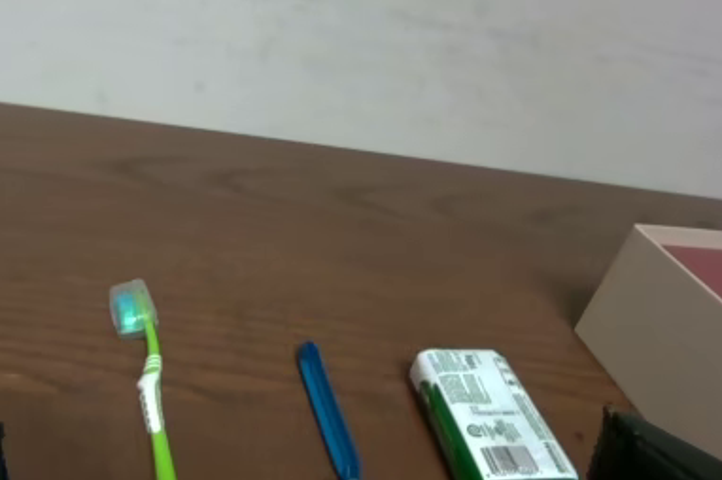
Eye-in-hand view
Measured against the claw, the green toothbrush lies left.
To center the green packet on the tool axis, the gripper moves 104 millimetres to the right and 151 millimetres down.
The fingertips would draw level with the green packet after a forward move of 141 millimetres.
